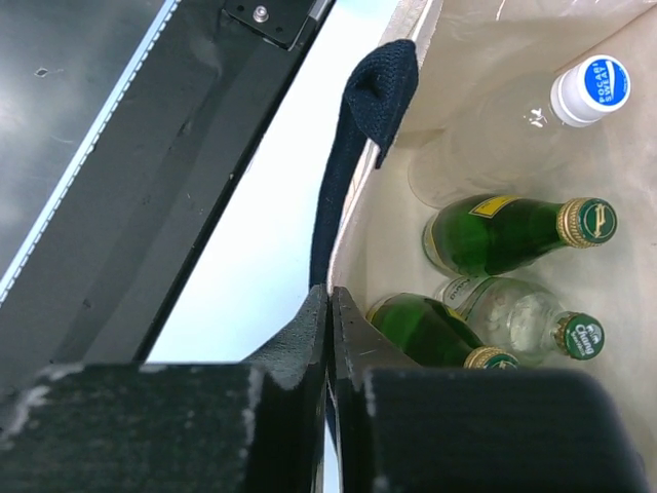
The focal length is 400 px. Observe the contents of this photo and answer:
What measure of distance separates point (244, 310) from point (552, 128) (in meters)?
0.280

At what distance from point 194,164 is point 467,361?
0.929 ft

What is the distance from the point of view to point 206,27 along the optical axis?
0.370m

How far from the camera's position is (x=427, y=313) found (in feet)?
0.965

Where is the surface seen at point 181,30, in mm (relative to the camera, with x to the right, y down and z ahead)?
(-140, -202, 367)

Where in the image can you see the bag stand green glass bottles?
[493, 231]

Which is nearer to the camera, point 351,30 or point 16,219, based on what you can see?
point 16,219

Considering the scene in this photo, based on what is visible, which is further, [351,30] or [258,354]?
[351,30]

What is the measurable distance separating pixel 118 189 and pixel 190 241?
0.078 metres

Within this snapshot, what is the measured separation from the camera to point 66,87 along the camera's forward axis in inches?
13.80

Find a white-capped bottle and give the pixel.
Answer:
(590, 87)

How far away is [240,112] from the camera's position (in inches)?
14.69

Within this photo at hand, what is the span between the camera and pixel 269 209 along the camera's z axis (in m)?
0.377

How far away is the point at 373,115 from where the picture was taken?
0.423ft

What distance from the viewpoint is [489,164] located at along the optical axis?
27.6cm

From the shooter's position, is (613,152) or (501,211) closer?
(613,152)

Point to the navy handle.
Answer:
(375, 72)

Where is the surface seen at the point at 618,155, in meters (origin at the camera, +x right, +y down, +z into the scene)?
(0.172, -0.056, 0.239)

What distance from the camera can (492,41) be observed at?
0.217 metres

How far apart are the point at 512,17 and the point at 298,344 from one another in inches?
7.78

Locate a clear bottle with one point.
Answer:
(513, 313)
